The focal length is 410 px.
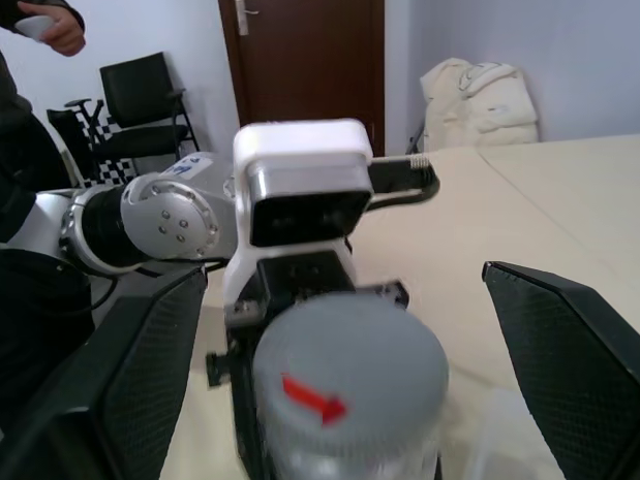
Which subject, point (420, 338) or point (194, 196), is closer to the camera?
point (420, 338)

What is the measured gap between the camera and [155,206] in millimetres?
243

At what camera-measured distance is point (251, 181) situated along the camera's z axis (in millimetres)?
128

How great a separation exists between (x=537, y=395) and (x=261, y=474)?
3.06 inches

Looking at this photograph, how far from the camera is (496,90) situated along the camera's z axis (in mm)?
1063

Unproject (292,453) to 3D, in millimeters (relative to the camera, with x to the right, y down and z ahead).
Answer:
(-6, 46, 88)

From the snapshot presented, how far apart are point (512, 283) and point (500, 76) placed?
1155mm

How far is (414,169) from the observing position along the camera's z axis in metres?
0.169

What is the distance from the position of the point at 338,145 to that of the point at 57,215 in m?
0.254

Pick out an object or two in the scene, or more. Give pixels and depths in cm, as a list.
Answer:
- lid [348,372]: 9.1 cm

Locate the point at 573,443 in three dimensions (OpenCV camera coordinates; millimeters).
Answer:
(44, 35, 71)

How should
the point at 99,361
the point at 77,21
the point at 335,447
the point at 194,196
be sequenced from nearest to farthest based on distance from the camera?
the point at 99,361 → the point at 335,447 → the point at 194,196 → the point at 77,21

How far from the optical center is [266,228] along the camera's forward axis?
5.71 inches

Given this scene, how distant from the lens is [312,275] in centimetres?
15.9

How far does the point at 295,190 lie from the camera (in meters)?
0.126

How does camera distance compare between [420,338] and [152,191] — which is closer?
[420,338]

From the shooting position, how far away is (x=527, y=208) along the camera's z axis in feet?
1.699

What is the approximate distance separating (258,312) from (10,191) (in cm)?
23.7
